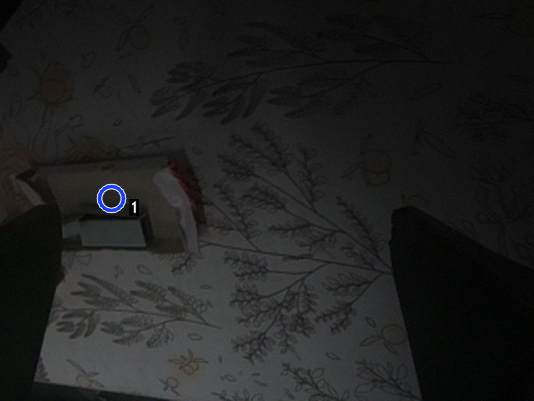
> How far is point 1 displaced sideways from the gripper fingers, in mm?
left: 49 millimeters
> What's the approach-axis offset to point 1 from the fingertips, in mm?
approximately 71 millimeters
